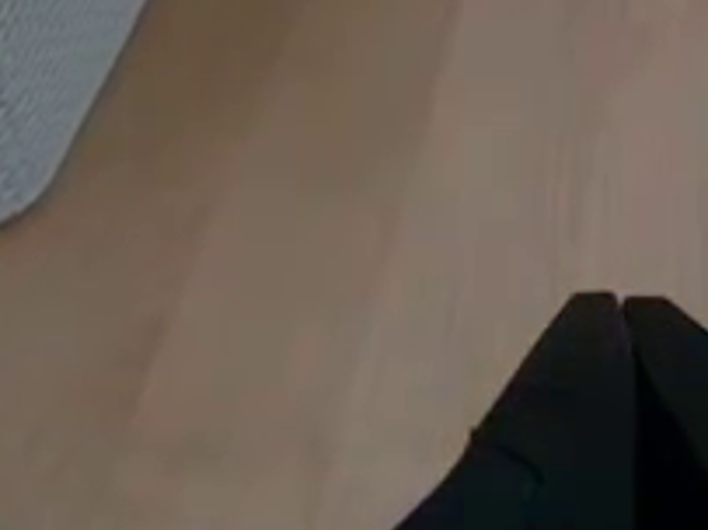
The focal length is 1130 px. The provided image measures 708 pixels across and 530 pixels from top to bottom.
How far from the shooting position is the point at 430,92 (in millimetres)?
285

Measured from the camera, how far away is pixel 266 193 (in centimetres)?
27.0

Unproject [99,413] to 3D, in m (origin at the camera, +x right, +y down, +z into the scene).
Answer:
(-0.050, 0.029, 0.243)

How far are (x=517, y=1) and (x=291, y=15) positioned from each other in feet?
0.201

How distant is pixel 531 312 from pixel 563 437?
18.1 cm

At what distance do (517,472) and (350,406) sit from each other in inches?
6.82

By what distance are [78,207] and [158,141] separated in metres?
0.025

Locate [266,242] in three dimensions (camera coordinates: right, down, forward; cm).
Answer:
(-1.9, -0.6, 26.3)

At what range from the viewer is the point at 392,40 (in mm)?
294

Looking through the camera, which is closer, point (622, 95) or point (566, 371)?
point (566, 371)

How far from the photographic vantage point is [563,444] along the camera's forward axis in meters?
0.074

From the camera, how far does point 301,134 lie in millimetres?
279

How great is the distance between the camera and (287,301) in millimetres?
255

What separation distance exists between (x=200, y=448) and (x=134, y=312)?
0.035m

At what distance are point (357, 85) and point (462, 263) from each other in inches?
2.26

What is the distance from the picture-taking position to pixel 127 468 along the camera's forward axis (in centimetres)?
23.7

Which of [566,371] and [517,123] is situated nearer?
[566,371]

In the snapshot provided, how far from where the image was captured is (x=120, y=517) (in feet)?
0.761

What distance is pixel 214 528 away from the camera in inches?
9.07

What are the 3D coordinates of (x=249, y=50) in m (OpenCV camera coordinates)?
(-0.026, -0.055, 0.291)
